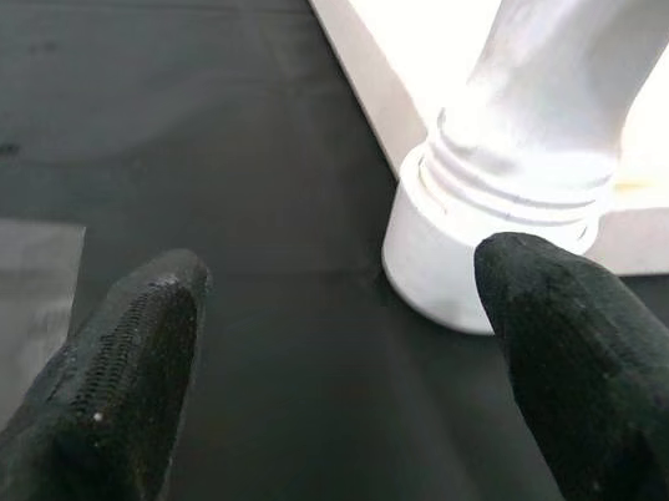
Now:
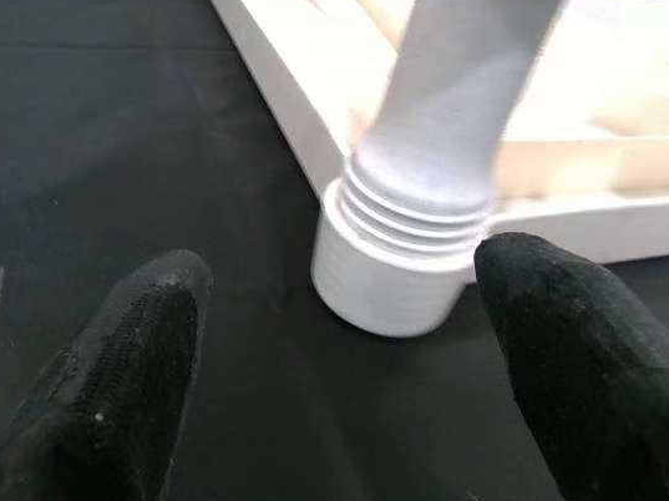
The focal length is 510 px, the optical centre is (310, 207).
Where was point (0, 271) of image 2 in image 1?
[82, 231]
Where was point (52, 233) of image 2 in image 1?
[133, 195]
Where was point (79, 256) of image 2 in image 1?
[158, 221]
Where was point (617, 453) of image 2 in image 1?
on the gripper
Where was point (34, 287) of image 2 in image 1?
[113, 250]
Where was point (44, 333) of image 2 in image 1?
hidden
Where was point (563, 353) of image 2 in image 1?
on the gripper
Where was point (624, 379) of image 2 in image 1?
on the gripper
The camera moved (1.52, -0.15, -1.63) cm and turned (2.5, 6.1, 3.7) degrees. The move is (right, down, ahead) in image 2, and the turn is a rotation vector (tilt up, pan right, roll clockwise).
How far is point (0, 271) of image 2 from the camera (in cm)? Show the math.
In image 1: (82, 231)
Lens distortion: small
With the camera's turn undone = (82, 231) rotated by (-2.5, -6.1, -3.7) degrees = (15, 273)
Shift in x = 15 − 0 = 15 px
Pixels from centre = 15 − 310 = -295 px
Depth = (focal length × move right − pixels from centre × move ahead) ÷ shift = (510 × 1.52 − (-295) × (-1.63)) ÷ 15 = (775.2 − 480.85) ÷ 15 = 294.35 ÷ 15 = 19.6 cm
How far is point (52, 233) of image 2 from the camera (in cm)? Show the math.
In image 1: (133, 195)
Lens distortion: small
With the camera's turn undone = (133, 195) rotated by (-2.5, -6.1, -3.7) degrees = (70, 231)
Shift in x = 70 − 52 = 18 px
Pixels from centre = 70 − 310 = -240 px
Depth = (focal length × move right − pixels from centre × move ahead) ÷ shift = (510 × 1.52 − (-240) × (-1.63)) ÷ 18 = (775.2 − 391.2) ÷ 18 = 384 ÷ 18 = 21.3 cm
